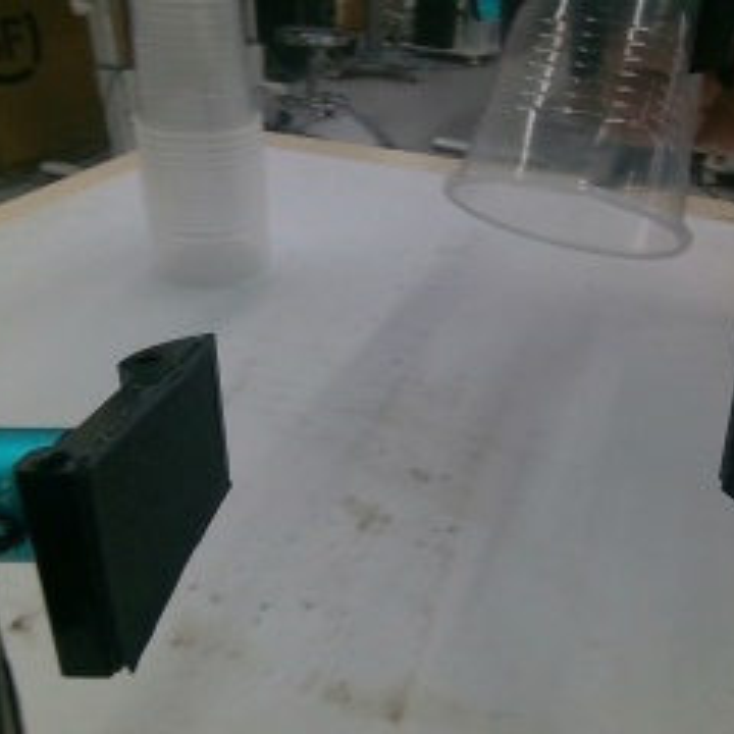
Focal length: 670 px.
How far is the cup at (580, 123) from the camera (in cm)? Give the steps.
Physical size ≈ 5.4 cm
Opposite edges: (482, 118), (693, 130)
Size in pixels = sqrt((693 - 482)^2 + (130 - 118)^2) = 211 px
Distance from the camera = focal length * physical size / size in pixels = 670 * 5.4 / 211 = 17.1 cm
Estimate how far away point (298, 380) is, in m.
0.323
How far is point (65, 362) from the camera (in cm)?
32.2
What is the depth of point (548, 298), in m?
0.414
